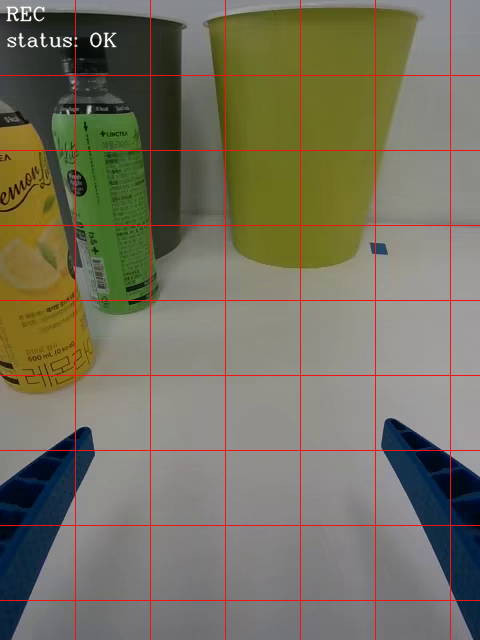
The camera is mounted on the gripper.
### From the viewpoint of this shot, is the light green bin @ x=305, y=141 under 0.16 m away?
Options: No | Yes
No

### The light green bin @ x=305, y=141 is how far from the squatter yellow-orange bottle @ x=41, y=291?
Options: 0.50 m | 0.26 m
0.26 m

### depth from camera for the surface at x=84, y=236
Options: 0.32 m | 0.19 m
0.32 m

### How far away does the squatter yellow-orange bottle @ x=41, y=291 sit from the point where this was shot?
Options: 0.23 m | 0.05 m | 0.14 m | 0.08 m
0.23 m

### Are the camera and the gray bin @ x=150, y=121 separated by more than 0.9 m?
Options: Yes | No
No

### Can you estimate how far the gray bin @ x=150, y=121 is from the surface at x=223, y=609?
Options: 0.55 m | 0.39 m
0.39 m

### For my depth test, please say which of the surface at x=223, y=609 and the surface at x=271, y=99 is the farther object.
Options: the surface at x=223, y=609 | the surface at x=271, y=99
the surface at x=271, y=99

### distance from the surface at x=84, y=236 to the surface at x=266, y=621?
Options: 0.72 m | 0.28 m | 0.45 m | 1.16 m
0.28 m

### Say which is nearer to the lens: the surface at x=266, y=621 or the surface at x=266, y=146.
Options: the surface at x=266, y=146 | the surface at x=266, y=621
the surface at x=266, y=621

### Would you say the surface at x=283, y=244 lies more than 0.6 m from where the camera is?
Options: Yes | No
No

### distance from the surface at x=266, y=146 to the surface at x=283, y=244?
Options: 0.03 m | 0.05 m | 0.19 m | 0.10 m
0.10 m

